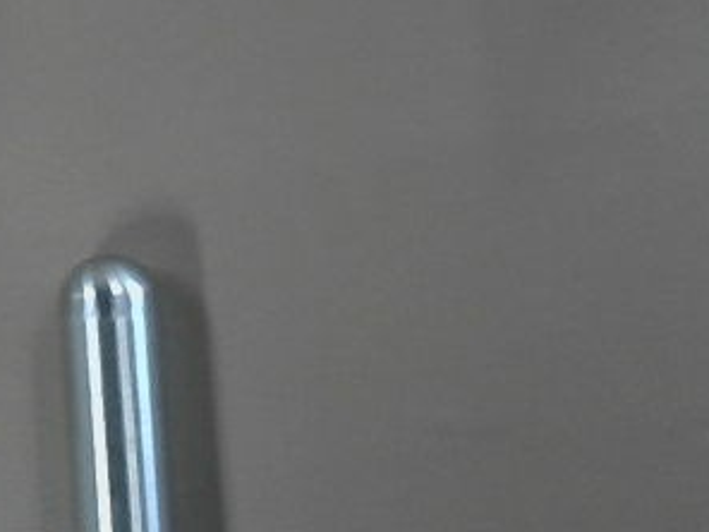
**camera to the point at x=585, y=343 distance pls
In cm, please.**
I'd say 28.5 cm.

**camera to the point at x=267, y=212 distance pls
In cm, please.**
I'd say 27.8 cm.

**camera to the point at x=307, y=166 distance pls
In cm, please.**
I'd say 27.8 cm.

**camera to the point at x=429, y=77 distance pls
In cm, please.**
I'd say 27.7 cm.

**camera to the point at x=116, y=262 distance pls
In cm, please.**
I'd say 26.5 cm.

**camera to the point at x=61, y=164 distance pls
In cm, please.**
I'd say 27.5 cm.

